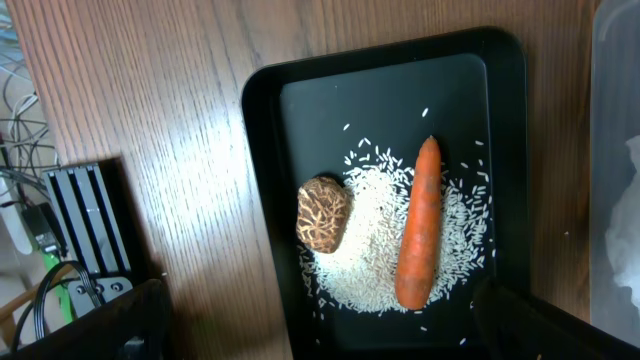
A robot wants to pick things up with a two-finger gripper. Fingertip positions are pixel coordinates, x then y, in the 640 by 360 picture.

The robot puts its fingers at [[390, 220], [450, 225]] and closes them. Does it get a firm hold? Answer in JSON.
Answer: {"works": true}

